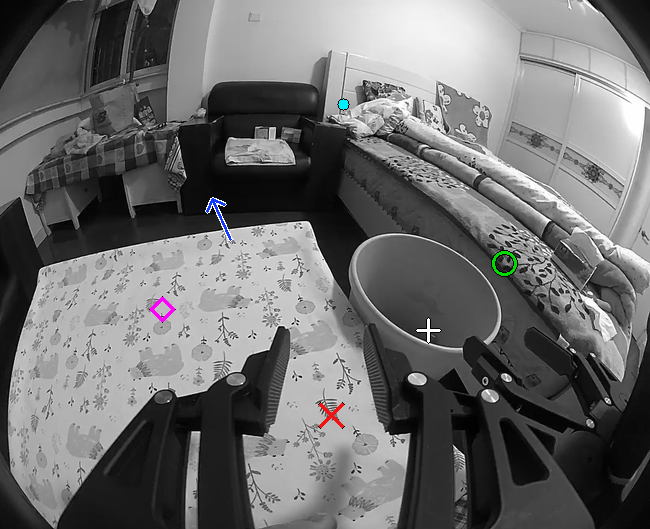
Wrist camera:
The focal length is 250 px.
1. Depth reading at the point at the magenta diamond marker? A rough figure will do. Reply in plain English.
Its depth is about 25 cm.
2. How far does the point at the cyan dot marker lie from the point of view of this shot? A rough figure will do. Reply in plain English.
I'd say 159 cm.
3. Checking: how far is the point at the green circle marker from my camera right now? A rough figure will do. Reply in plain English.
Roughly 48 cm from the viewpoint.
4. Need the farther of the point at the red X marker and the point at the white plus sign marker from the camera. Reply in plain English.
Farther: the point at the white plus sign marker
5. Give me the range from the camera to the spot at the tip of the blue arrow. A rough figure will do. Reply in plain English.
Depth: 126 cm.
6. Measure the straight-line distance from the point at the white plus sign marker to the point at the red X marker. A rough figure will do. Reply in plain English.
Approximately 31 cm.
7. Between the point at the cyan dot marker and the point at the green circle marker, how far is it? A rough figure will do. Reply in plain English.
approx 167 cm
